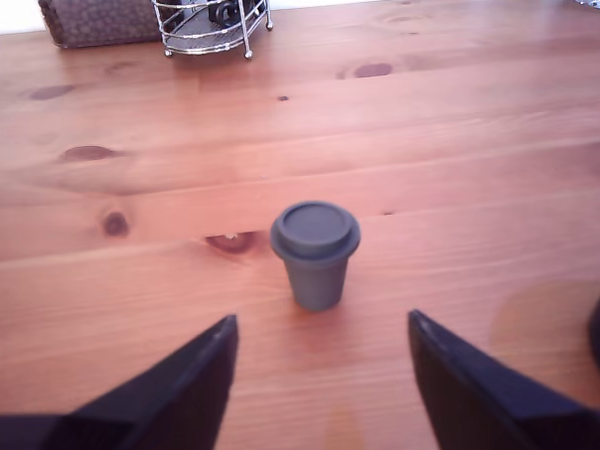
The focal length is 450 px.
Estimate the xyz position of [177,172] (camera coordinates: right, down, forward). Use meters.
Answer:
(-0.080, -0.034, 0.293)

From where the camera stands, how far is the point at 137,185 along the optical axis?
0.932 feet

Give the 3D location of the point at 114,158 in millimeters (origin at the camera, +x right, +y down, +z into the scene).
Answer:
(-127, -46, 310)

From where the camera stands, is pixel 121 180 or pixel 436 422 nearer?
pixel 436 422

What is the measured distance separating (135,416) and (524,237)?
20.8 cm

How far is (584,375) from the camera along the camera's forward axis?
6.64 inches

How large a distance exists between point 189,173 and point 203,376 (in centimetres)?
21.0

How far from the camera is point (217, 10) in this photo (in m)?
0.43

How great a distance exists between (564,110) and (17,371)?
0.37 metres

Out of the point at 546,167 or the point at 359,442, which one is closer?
the point at 359,442

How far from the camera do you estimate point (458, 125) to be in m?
0.32

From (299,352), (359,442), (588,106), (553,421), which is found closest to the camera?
(553,421)

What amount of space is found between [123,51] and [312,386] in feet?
1.43

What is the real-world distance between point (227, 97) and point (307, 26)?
19.1 centimetres

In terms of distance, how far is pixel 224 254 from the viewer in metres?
0.23

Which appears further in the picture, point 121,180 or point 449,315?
point 121,180

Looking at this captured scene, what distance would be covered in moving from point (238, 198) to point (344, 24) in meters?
0.33

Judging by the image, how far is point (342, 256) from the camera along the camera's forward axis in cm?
17.0

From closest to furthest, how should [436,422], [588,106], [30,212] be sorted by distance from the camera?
[436,422], [30,212], [588,106]

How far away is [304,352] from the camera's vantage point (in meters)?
0.18

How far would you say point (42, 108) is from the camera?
381 millimetres

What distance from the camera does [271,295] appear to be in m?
0.21

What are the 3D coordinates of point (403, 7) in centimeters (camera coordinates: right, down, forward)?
(12.5, -26.2, 54.4)
